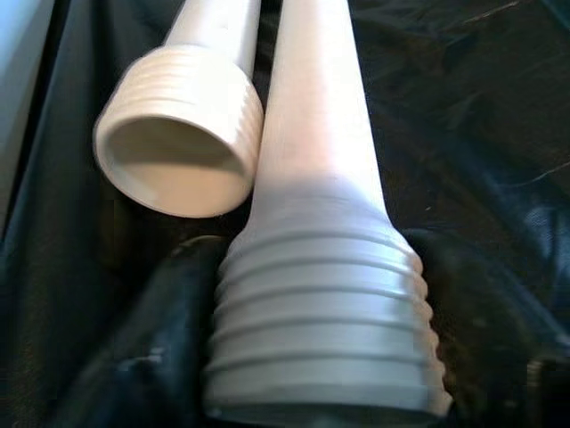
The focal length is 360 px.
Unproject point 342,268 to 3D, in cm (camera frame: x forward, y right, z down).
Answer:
(6.1, 1.0, 1.0)

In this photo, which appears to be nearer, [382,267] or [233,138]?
[382,267]

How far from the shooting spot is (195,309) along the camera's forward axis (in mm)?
66

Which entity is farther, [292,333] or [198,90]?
[198,90]

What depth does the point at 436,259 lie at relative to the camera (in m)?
0.074

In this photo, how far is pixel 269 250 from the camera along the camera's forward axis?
65mm

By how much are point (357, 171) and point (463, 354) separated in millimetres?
42

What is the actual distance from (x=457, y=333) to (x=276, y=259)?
0.116 ft

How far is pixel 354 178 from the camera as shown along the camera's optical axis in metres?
0.081

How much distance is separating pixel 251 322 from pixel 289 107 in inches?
2.41

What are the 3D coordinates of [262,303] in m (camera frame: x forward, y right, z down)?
(0.061, -0.004, 0.016)

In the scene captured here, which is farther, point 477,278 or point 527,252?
point 527,252

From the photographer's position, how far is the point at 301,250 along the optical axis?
6.3 centimetres

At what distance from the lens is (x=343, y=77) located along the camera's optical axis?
10.8cm

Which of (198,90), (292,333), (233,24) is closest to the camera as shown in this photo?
(292,333)

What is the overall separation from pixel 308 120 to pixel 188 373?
6.4 cm

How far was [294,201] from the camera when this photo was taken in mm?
74

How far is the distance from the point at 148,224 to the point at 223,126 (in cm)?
4.2

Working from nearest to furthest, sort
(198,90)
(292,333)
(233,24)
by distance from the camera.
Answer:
(292,333)
(198,90)
(233,24)

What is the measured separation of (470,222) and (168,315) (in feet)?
0.308

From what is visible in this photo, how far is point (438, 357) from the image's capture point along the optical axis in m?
0.066

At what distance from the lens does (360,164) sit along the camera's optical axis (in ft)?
0.283

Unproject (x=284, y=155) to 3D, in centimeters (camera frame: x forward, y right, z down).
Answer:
(8.6, 0.0, -1.3)
